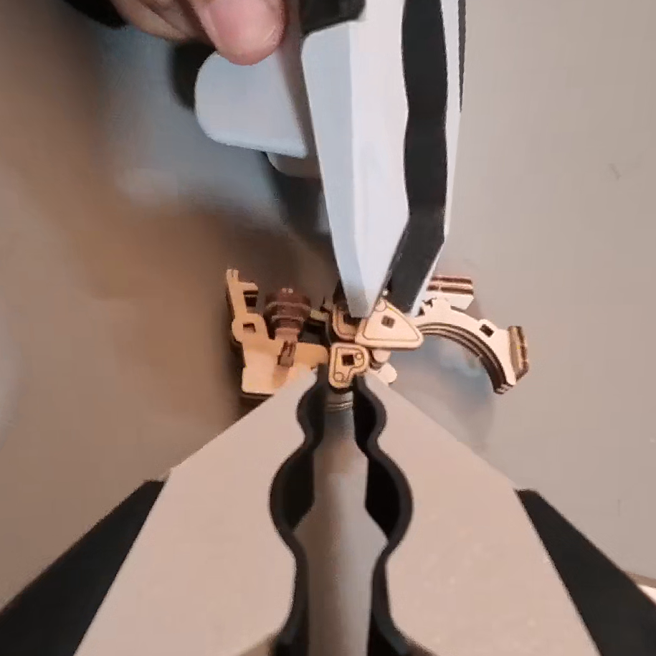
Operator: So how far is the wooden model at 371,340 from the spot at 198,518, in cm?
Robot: 8.3 cm.
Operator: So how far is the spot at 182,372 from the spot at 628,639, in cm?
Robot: 13.4 cm.
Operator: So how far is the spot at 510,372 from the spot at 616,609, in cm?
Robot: 11.1 cm.
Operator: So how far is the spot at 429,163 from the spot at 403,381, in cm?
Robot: 6.3 cm.
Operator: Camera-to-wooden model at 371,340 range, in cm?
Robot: 15.7 cm.
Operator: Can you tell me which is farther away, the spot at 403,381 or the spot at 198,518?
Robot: The spot at 403,381.
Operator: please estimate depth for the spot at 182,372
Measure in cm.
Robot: 16.9 cm.
